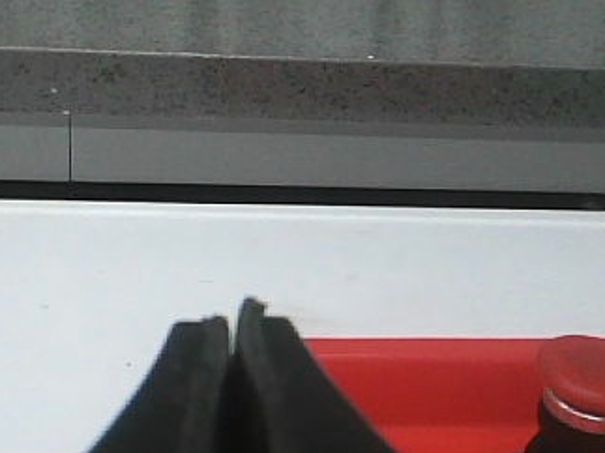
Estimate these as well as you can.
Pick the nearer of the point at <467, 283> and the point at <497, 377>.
The point at <497, 377>.
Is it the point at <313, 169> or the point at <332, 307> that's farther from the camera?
The point at <313, 169>.
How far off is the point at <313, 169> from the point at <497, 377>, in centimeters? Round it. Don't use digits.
Twenty-one centimetres.
